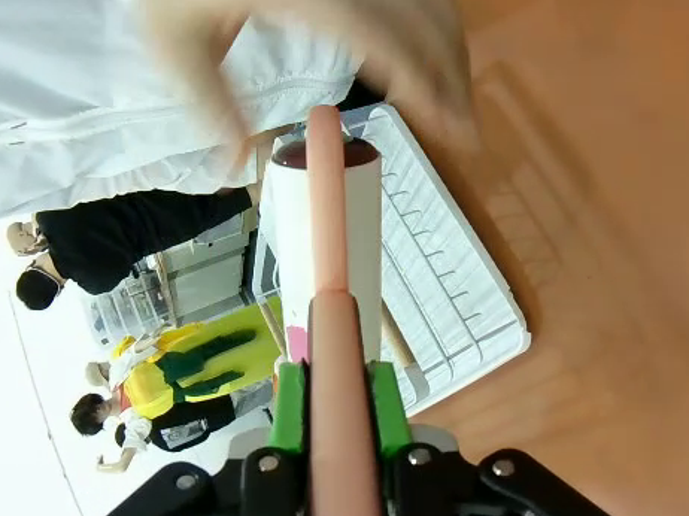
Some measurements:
Does the point at <486, 11> or the point at <330, 309> sit farther from the camera? Answer in a sentence.

Of the point at <486, 11> and the point at <330, 309>, the more remote from the camera is the point at <486, 11>.

Which sits further from the lens, the point at <573, 260> or the point at <99, 318>? Answer in a sentence.

When the point at <99, 318> and the point at <573, 260> are compared by camera distance, the farther is the point at <99, 318>.

Along the viewing direction, how far away is the point at <555, 439> in cm? Answer in a sentence.

The distance between the lens and the point at <555, 439> is 52.6 centimeters.

What's the camera depth reading for the point at <48, 461> in cm? Answer in a sentence.

Looking through the camera, the point at <48, 461> is about 398.6 centimeters away.

Say the depth of the point at <637, 106>. (in cm) Answer in a sentence.

Relative to the camera, the point at <637, 106> sits at a depth of 32.3 centimeters.

